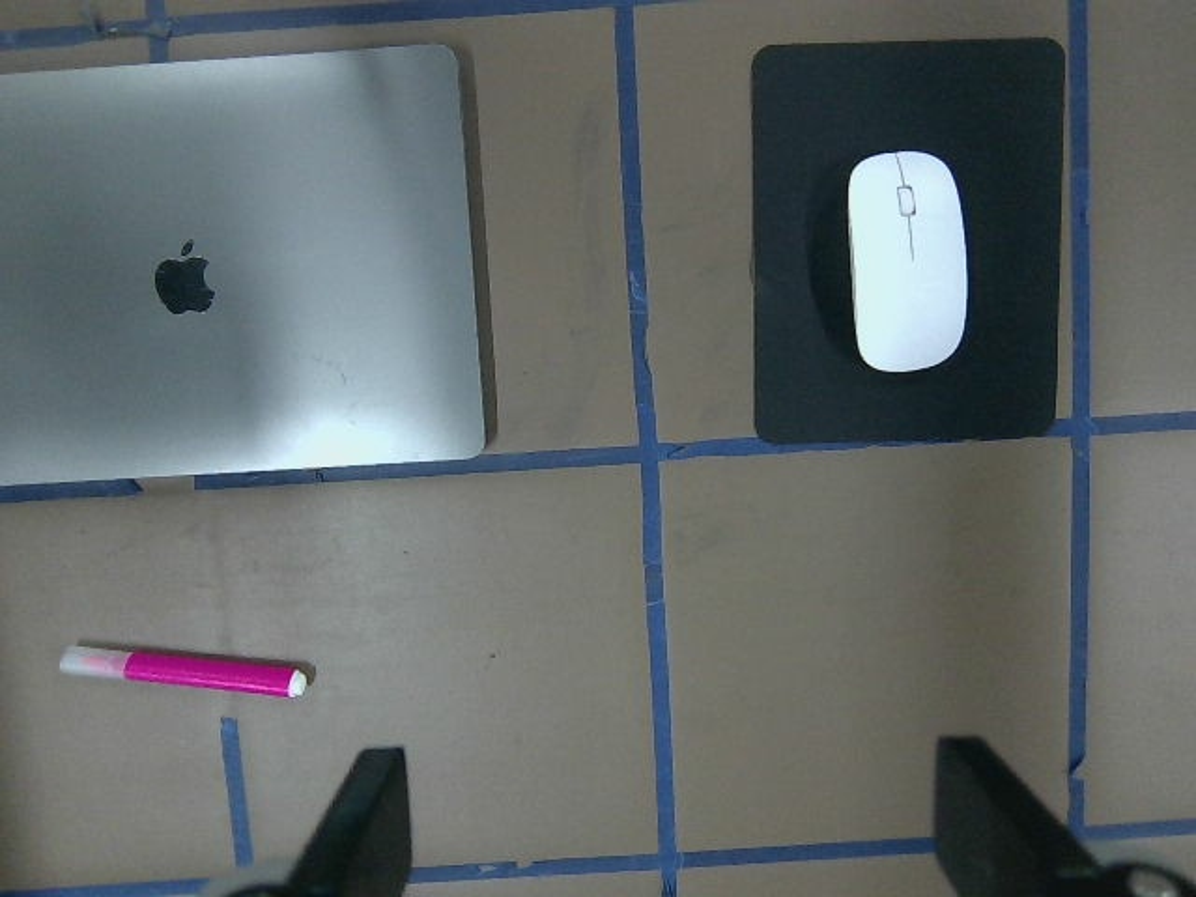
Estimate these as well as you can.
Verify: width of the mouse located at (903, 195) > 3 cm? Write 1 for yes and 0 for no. 1
